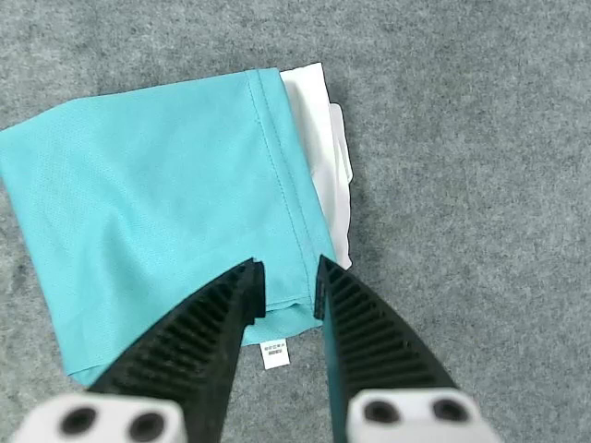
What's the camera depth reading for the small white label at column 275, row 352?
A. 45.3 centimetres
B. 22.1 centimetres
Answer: B
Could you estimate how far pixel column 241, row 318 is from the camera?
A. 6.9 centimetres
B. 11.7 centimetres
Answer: B
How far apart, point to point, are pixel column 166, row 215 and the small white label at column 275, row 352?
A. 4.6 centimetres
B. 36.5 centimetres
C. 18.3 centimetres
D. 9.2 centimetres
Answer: D
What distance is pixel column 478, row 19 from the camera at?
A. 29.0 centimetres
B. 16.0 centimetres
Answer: A
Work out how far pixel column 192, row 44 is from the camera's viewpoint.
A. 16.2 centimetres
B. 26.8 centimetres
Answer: B
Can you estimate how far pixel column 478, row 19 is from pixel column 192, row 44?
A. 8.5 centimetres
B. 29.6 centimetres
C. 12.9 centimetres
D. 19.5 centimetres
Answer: D
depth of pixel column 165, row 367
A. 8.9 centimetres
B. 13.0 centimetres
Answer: A
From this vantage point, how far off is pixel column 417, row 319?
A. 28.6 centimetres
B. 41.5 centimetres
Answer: A
